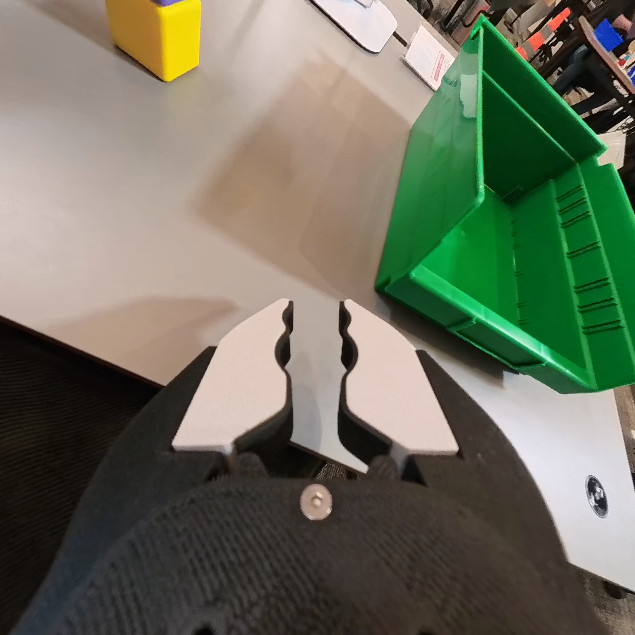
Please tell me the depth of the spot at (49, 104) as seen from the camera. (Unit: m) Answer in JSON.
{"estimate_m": 0.155}
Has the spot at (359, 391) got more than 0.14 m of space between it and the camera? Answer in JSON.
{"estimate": false}
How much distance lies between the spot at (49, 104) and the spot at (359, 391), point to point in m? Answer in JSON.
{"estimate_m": 0.236}
